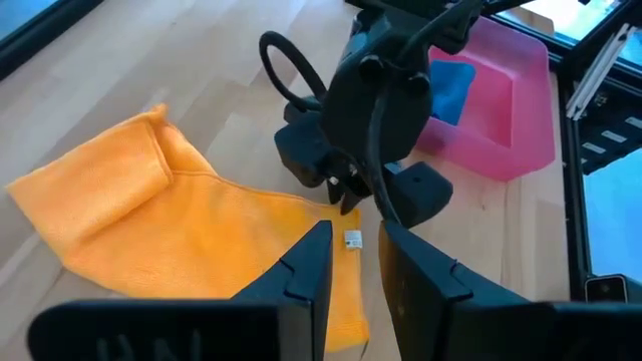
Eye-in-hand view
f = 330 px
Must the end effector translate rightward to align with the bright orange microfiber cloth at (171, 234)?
Nope.
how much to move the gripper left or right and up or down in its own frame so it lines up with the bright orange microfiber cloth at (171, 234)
The gripper should go 16.5 centimetres to the left and 10.3 centimetres down.
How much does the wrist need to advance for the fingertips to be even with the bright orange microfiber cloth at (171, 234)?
Looks like 19.1 centimetres.
